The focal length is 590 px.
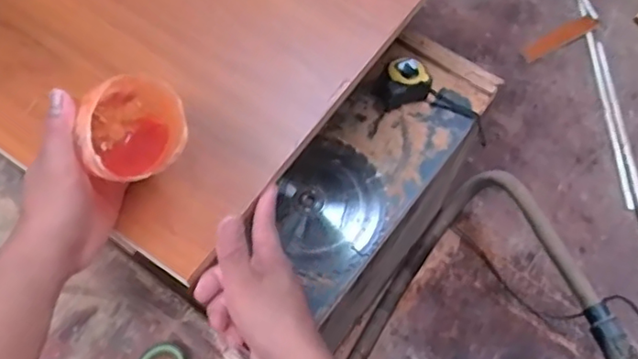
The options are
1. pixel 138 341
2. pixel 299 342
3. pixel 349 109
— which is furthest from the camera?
pixel 349 109

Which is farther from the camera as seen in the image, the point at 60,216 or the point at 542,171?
the point at 542,171

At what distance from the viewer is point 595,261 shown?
150.7cm

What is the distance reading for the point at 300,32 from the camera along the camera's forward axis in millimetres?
608

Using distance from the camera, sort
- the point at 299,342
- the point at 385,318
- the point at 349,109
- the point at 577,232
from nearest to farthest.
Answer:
the point at 299,342, the point at 349,109, the point at 385,318, the point at 577,232

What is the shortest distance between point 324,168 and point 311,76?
14.42 inches

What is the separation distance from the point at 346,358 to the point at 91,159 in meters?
1.021

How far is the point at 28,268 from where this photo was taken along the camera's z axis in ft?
1.324

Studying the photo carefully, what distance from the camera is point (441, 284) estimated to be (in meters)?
1.439

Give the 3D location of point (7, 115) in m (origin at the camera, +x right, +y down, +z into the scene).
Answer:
(-0.284, -0.058, 0.539)

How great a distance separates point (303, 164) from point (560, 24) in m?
1.285

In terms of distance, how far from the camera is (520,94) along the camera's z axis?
1.741 meters

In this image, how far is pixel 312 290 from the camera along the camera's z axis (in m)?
0.846

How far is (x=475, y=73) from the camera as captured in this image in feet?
3.411

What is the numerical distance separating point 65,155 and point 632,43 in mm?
1857

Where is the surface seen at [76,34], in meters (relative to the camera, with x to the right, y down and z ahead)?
(-0.239, -0.143, 0.582)

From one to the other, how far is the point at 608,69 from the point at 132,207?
1695 mm

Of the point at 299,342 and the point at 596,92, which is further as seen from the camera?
the point at 596,92

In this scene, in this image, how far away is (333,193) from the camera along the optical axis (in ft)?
2.998

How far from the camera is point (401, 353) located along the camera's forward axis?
1.361 meters

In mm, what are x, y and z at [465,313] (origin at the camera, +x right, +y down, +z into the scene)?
(348, 319, 1401)

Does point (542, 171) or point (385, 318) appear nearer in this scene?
point (385, 318)

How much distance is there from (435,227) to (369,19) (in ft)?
2.996
